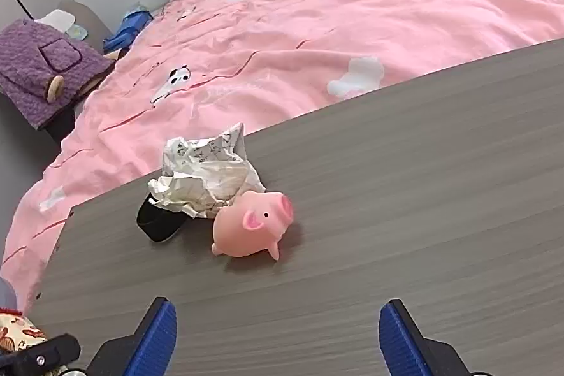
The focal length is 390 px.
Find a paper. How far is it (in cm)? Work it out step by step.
Location: (205, 174)
Edge pixels: (150, 192), (247, 159)
Apparent size = √((247 − 150)² + (192 − 159)²) = 102 px
Physical size ≈ 6.6 cm
Distance = focal length × physical size ÷ apparent size = 390 × 6.6 ÷ 102 = 25.2 cm
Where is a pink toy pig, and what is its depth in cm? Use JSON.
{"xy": [247, 225], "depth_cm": 20.6}
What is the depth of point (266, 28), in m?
0.657
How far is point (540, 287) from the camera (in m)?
0.142
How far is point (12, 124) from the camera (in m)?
1.484
